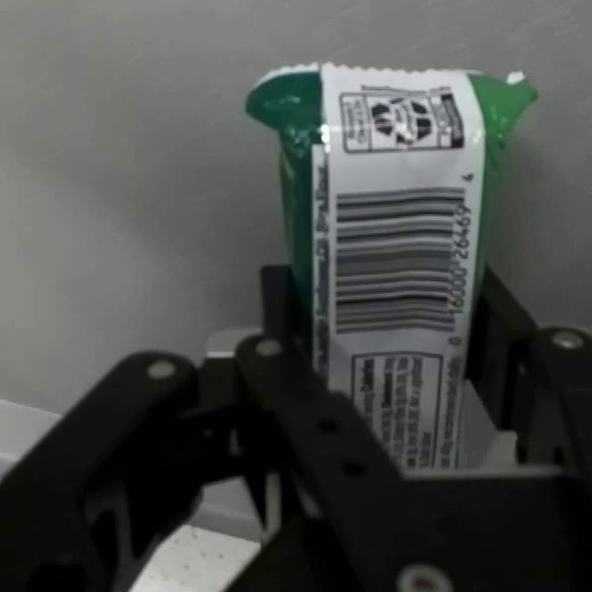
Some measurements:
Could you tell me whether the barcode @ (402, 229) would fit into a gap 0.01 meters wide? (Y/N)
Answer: N
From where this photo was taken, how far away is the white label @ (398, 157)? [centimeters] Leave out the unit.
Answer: 13
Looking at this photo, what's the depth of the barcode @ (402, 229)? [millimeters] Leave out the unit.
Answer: 137
